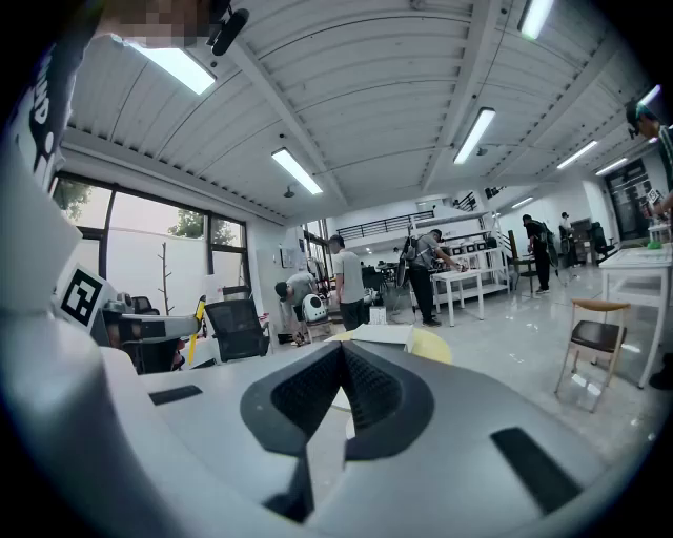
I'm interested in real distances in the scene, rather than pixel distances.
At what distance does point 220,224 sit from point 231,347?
8.695 feet

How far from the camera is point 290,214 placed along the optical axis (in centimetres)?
440.8

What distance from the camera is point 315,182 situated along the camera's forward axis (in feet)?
7.761

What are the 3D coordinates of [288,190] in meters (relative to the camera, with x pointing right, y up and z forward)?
(-0.844, 1.291, 2.498)

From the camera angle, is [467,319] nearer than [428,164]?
Yes

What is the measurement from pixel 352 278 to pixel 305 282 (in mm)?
922

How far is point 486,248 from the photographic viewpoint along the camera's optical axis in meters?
2.638

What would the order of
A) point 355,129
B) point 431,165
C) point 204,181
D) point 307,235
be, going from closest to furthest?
1. point 355,129
2. point 204,181
3. point 431,165
4. point 307,235

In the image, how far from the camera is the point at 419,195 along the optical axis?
3468 mm

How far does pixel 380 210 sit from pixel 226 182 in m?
4.783

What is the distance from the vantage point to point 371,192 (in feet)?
12.294

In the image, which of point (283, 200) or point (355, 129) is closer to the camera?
point (355, 129)

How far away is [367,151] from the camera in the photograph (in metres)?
2.262

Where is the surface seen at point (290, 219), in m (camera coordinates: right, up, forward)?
(-1.400, 1.396, 4.487)

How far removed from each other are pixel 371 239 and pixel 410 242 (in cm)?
327.6

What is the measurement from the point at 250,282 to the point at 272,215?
1808 mm

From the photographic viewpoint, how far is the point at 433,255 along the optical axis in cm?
231.3

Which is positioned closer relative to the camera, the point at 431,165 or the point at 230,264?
the point at 431,165

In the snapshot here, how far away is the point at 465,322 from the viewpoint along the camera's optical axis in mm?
2047

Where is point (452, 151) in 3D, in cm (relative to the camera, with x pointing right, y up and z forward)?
(210.3, 210.6, 216.3)

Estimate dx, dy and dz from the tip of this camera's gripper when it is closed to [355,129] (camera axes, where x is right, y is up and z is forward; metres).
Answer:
(0.250, 1.926, 1.670)

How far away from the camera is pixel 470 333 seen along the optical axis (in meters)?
1.676

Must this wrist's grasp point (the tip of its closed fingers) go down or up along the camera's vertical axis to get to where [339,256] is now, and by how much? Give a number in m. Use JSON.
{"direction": "up", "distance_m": 0.168}

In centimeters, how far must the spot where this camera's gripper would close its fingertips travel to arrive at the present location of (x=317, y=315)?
240.3

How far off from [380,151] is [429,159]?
1.073 meters

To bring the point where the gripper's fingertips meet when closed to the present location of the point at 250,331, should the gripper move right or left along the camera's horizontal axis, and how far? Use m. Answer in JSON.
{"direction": "left", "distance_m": 0.879}

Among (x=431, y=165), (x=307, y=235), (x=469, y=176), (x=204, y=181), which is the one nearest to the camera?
(x=204, y=181)
